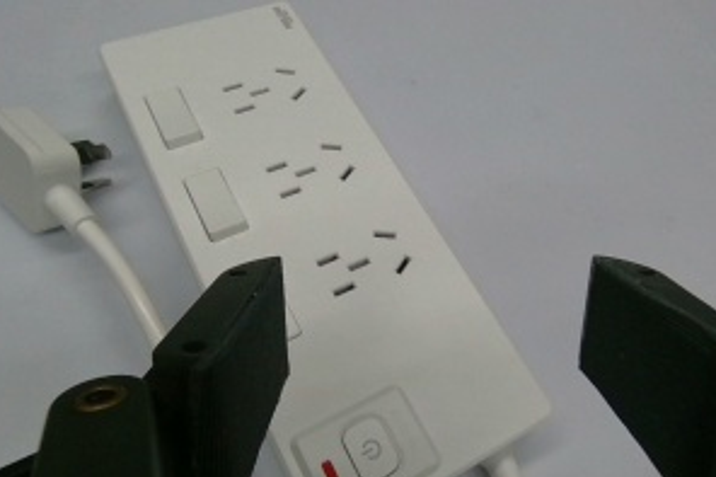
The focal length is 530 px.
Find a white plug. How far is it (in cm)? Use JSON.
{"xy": [32, 163], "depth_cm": 17.4}
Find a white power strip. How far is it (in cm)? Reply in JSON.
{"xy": [414, 395], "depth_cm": 16.8}
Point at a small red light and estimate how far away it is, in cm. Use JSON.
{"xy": [327, 466], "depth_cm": 15.3}
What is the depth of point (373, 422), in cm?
16.1
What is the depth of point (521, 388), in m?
0.174
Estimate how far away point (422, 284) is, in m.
0.185
